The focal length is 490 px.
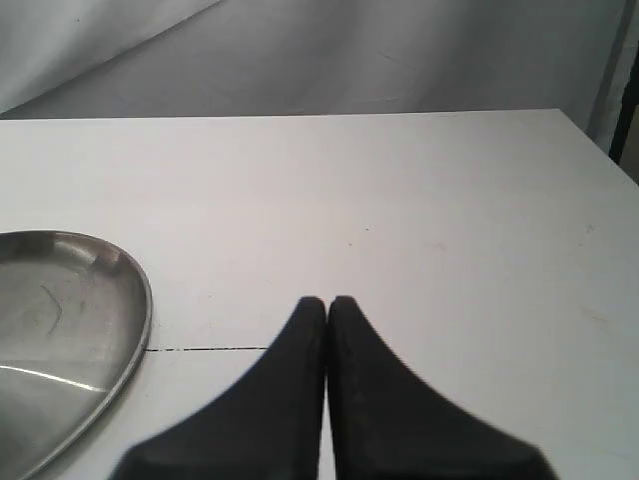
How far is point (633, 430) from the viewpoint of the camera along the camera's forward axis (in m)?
0.287

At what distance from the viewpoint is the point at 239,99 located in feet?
3.123

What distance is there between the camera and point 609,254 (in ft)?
1.374

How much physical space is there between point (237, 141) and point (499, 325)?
0.384 meters

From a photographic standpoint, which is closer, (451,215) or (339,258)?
(339,258)

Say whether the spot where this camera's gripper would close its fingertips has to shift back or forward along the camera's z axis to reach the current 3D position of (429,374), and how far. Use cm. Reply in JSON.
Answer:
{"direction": "forward", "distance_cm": 20.0}

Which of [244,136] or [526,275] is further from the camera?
[244,136]

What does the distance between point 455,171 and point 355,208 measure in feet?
0.438

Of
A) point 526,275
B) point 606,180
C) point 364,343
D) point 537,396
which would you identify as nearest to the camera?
point 364,343

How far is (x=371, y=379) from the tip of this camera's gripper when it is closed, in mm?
43

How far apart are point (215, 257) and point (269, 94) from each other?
0.595 metres

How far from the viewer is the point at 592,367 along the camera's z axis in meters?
0.324

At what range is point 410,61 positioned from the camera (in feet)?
2.987

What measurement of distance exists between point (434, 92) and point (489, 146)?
15.13 inches

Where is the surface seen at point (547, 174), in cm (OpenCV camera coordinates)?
(24.5, -4.8, 53.0)

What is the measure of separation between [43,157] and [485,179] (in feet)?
1.643

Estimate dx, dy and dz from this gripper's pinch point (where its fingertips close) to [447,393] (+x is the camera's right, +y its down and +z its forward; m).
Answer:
(0.079, 0.074, 0.188)

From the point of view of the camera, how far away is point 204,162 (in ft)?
1.849

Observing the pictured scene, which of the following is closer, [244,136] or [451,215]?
[451,215]

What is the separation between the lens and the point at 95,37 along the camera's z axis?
2.909 ft

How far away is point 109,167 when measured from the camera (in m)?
0.555

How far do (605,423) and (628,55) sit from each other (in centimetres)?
81.8

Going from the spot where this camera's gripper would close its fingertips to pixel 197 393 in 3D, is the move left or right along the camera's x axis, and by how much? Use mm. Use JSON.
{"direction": "left", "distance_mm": 77}

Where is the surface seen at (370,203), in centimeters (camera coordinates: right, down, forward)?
(5.2, -1.6, 48.9)

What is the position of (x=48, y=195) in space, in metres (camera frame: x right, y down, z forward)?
(-0.276, -0.025, 0.508)

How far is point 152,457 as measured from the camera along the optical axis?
0.053 meters

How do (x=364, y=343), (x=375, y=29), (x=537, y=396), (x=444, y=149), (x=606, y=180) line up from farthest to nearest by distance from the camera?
(x=375, y=29), (x=444, y=149), (x=606, y=180), (x=537, y=396), (x=364, y=343)
